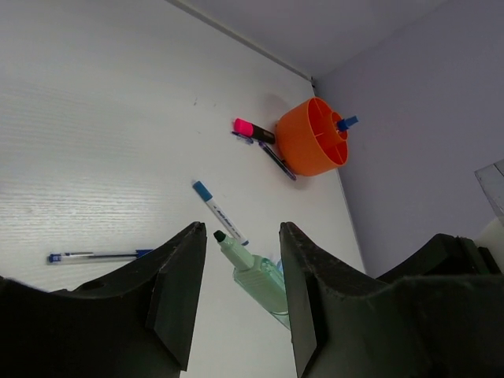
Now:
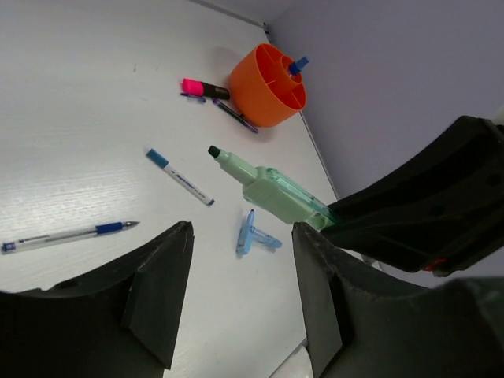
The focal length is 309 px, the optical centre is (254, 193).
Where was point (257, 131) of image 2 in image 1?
[295, 179]
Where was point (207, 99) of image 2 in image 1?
[254, 141]
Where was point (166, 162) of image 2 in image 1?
[210, 196]
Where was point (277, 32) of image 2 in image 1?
[323, 87]
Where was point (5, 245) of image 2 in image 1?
[52, 255]
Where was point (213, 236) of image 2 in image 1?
hidden
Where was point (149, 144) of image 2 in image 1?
[196, 176]
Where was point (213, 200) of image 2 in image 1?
[247, 241]
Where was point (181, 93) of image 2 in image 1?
[232, 131]
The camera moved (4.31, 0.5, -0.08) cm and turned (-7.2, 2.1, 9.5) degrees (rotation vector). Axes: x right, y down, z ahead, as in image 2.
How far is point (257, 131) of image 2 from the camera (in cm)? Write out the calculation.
Same point in image 1: (295, 179)
Lens distortion: small
Corrected for the turn = (295, 179) rotated by (7.2, -2.1, -9.5) degrees = (278, 134)
Disparity in x = 278 - 257 = 21 px
Pixels from centre = 278 - 254 = 24 px
Depth = (focal length * move right - pixels from centre * move ahead) / disparity = (309 * 4.31 - 24 * (-0.08)) / 21 = (1331.79 - (-1.92)) / 21 = 1333.71 / 21 = 63.5 cm
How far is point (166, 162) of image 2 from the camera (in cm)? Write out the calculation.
Same point in image 1: (210, 196)
Lens distortion: small
Corrected for the turn = (210, 196) rotated by (7.2, -2.1, -9.5) degrees = (196, 165)
Disparity in x = 196 - 166 = 30 px
Pixels from centre = 196 - 254 = -58 px
Depth = (focal length * move right - pixels from centre * move ahead) / disparity = (309 * 4.31 - (-58) * (-0.08)) / 30 = (1331.79 - 4.64) / 30 = 1327.15 / 30 = 44.2 cm
